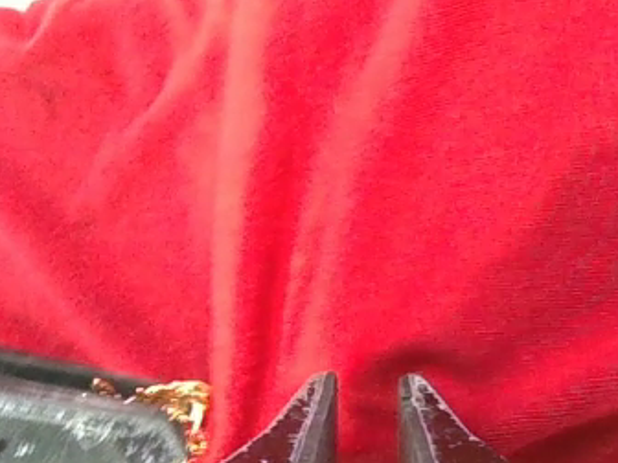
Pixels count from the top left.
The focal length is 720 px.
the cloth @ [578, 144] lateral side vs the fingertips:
right
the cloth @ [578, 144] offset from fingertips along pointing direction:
2.2 centimetres
